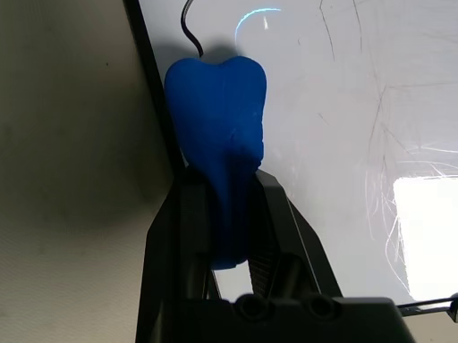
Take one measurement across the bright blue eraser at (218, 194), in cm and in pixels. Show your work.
Real size ≈ 6.8 cm
Endpoints: (214, 64), (221, 268)
Size in the image = √((221 − 214)² + (268 − 64)²) = 204 px
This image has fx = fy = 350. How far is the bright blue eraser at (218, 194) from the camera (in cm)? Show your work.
Depth = focal length × real size ÷ size in the image = 350 × 6.8 ÷ 204 = 11.7 cm
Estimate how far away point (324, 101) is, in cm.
14.6
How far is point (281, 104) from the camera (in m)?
0.15
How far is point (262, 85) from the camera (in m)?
0.12
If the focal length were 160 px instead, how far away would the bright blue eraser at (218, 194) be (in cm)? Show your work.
Depth = focal length × real size ÷ size in the image = 160 × 6.8 ÷ 204 = 5.3 cm
